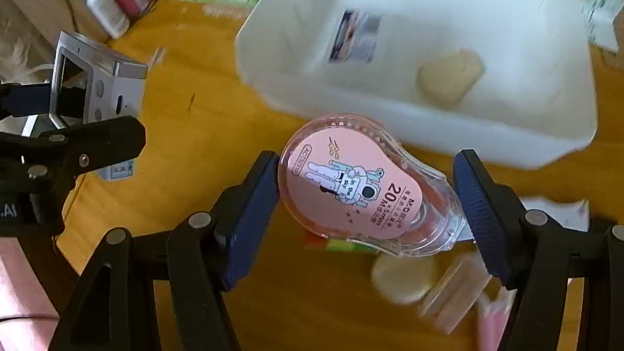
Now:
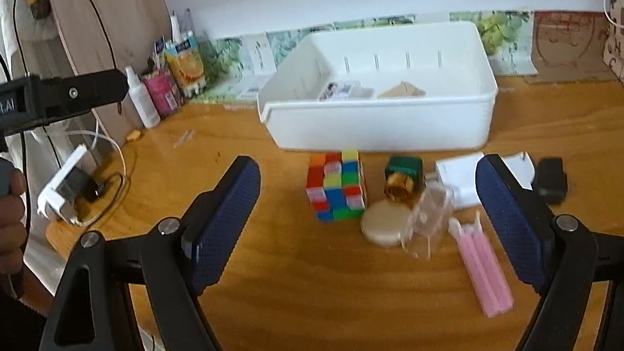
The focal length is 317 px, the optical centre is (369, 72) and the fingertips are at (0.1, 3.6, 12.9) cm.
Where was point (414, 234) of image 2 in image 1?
[437, 302]
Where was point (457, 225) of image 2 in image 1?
[485, 303]
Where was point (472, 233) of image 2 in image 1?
[497, 312]
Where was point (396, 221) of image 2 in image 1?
[417, 279]
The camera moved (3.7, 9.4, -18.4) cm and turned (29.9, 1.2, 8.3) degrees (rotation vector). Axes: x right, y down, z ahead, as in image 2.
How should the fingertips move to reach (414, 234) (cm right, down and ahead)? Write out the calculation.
In image 1: (437, 302)
Lens distortion: too large to triangulate
Depth by eye ≈ 25.8 cm
Right of the camera ≈ 4.1 cm
Down from the camera ≈ 14.6 cm
From the fingertips = (right, down, depth) - fingertips = (4.1, 14.6, 25.8) - (0.1, 3.6, 12.9) = (4.0, 11.0, 12.9) cm
Between the fingers? no
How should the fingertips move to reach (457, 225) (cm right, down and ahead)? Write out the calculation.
In image 1: (485, 303)
Lens distortion: too large to triangulate
Depth by eye ≈ 26.1 cm
Right of the camera ≈ 8.2 cm
Down from the camera ≈ 14.1 cm
From the fingertips = (right, down, depth) - fingertips = (8.2, 14.1, 26.1) - (0.1, 3.6, 12.9) = (8.1, 10.5, 13.2) cm
Between the fingers? no
